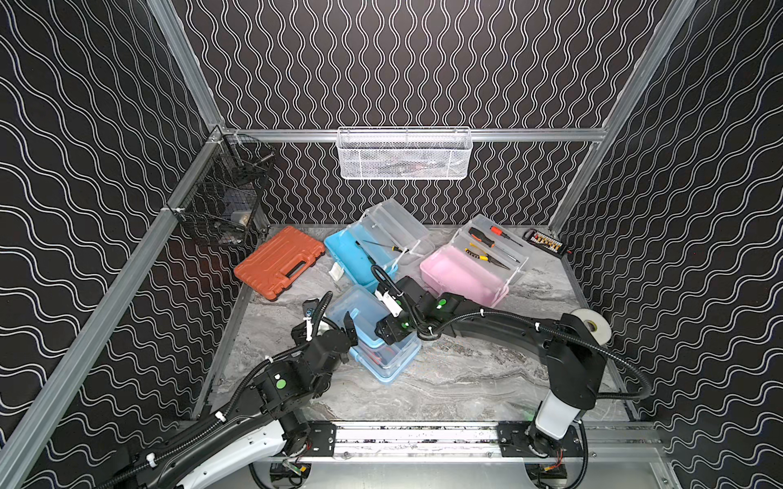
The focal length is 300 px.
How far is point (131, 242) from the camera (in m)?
0.629
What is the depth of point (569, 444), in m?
0.749
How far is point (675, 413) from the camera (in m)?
0.712
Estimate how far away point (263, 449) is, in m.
0.600
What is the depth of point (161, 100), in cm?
71.6
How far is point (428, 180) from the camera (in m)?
1.110
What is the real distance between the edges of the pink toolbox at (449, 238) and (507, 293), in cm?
26.1
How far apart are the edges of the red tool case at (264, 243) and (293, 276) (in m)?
0.163
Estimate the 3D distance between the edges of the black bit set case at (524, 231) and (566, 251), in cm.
16.5
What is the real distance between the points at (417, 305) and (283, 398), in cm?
30.3
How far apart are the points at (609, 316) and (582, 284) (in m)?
0.175
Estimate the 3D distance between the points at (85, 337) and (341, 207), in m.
0.829
